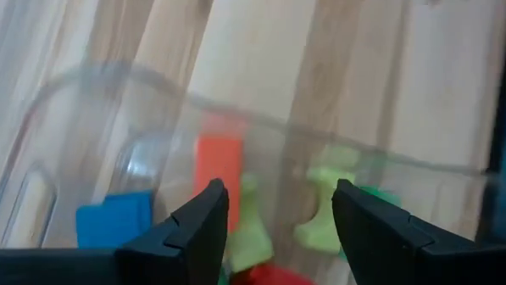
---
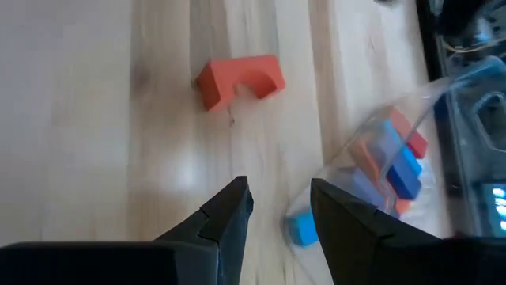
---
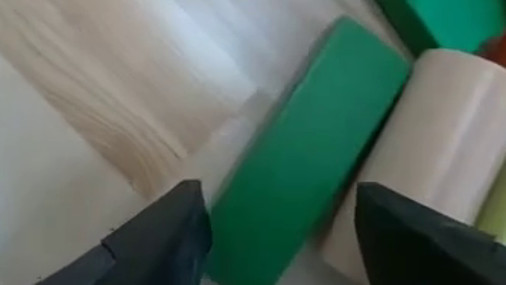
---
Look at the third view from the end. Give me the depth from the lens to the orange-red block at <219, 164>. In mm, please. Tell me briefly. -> Roughly 194 mm.
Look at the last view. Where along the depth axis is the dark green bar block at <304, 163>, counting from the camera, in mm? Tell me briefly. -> 121 mm or so.
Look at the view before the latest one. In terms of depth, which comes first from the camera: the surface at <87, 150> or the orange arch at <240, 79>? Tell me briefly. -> The surface at <87, 150>.
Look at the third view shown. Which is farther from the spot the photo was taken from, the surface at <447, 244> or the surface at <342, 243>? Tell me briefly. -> Looks like the surface at <342, 243>.
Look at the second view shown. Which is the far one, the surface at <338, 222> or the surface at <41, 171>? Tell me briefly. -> The surface at <41, 171> is further away.
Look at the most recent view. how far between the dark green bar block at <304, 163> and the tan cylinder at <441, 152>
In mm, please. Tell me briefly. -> Roughly 31 mm in a straight line.
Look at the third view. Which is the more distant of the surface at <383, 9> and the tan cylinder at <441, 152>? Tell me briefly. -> The surface at <383, 9>.
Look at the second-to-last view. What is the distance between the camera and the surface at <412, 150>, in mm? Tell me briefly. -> Somewhere near 299 mm.
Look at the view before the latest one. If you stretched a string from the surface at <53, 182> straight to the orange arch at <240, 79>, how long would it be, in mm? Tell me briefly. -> They're about 137 mm apart.
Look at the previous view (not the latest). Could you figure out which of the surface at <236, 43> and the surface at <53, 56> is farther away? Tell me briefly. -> That's the surface at <236, 43>.
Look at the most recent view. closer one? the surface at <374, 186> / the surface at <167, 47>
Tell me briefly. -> That would be the surface at <374, 186>.
